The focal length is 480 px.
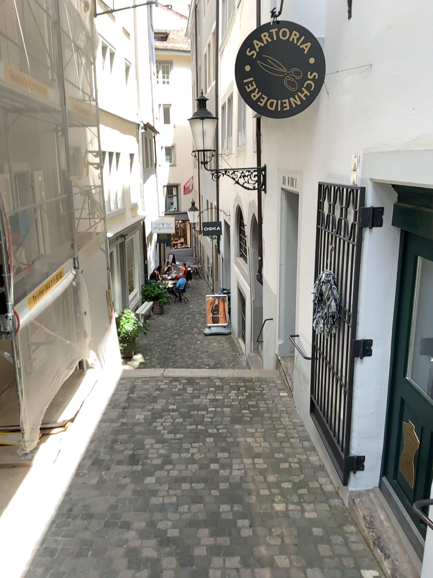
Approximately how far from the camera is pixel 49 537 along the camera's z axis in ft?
10.2

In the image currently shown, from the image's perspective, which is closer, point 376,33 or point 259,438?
point 376,33

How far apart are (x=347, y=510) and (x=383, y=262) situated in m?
1.76

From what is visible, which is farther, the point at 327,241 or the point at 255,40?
the point at 327,241

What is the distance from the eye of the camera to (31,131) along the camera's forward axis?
431 cm

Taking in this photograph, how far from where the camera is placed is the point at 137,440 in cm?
459

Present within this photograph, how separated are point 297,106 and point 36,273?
9.16 ft

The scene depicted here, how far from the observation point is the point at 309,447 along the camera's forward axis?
14.5 ft

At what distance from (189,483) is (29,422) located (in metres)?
1.57

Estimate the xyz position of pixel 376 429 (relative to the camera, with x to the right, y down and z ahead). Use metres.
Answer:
(1.07, 0.95, 3.23)

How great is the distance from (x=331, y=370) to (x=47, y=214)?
3.07m

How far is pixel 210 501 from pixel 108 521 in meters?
0.74

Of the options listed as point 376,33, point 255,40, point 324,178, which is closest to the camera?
point 376,33

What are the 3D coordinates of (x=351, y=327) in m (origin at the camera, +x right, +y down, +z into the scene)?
(0.88, 0.26, 3.15)

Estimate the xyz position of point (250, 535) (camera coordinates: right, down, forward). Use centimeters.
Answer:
(21, 161, 314)

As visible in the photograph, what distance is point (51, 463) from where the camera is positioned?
414 cm

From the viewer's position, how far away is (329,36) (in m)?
3.51

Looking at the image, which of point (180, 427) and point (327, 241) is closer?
point (327, 241)

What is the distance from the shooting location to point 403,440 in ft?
9.85

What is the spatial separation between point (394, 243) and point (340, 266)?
51 centimetres

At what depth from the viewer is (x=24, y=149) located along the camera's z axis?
13.6 feet

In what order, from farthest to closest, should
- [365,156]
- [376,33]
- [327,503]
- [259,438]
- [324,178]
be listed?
[259,438], [324,178], [327,503], [365,156], [376,33]

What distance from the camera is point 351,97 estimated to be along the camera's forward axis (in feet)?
10.1
